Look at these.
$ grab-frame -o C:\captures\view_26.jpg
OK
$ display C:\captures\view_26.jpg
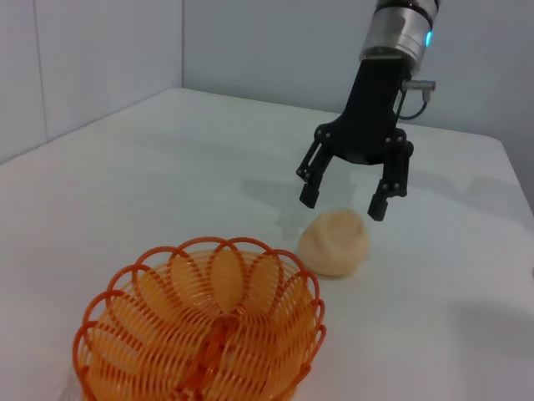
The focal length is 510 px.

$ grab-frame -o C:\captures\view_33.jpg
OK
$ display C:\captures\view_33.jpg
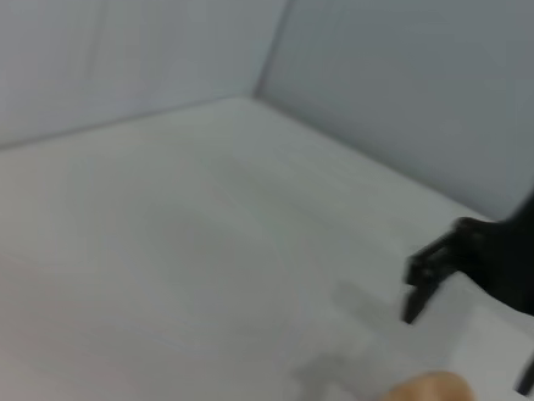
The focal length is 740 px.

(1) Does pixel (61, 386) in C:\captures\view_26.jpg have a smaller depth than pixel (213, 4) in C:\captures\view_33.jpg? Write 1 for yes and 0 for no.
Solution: 1
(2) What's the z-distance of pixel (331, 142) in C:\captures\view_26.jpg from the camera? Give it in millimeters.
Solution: 437
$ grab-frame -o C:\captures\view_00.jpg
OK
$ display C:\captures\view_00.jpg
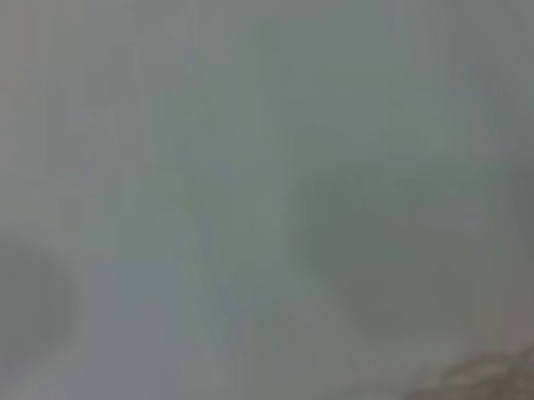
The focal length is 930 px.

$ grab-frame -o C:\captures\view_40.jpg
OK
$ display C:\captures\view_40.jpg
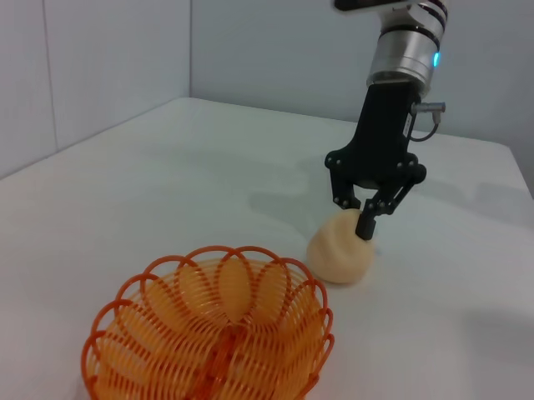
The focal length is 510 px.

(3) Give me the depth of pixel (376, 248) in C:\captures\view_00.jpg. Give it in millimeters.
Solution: 267
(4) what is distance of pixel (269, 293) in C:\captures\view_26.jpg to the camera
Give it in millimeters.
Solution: 376
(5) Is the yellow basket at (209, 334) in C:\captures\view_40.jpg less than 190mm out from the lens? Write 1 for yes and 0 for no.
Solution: 0
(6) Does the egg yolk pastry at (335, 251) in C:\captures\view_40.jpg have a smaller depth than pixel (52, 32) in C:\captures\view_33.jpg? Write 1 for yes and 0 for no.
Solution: 1
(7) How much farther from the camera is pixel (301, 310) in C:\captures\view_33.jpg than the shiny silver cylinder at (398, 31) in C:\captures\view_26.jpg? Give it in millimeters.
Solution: 133
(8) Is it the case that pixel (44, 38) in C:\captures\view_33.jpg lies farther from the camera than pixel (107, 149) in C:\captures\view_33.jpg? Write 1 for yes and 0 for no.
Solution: 0
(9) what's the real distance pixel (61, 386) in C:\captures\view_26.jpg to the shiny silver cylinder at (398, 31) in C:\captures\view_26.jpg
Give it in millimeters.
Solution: 368
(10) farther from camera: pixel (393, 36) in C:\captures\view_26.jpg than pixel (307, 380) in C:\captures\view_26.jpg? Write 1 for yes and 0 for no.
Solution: 1
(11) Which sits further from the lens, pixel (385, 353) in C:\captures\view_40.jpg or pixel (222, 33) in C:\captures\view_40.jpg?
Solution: pixel (222, 33) in C:\captures\view_40.jpg
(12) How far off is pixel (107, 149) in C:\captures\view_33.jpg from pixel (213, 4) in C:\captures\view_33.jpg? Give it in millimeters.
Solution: 211
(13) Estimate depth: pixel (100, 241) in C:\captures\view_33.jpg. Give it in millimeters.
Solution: 543
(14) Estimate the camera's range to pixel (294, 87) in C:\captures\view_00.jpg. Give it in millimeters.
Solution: 275
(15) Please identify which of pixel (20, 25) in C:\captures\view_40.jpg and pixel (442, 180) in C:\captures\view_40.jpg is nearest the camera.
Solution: pixel (20, 25) in C:\captures\view_40.jpg
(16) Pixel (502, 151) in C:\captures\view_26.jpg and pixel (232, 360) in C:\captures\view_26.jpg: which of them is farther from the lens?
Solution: pixel (502, 151) in C:\captures\view_26.jpg
